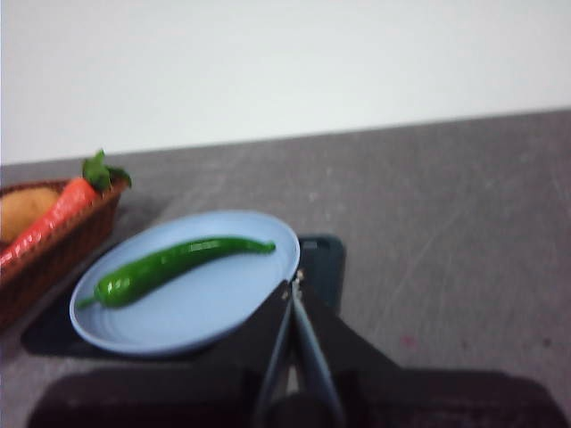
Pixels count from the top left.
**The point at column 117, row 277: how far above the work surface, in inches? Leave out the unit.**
1.4

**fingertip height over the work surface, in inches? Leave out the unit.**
5.5

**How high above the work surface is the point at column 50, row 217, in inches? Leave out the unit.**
2.1

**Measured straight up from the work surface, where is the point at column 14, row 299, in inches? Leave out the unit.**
1.0

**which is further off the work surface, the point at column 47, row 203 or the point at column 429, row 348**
point at column 47, row 203

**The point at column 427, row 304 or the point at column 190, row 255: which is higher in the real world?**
point at column 190, row 255

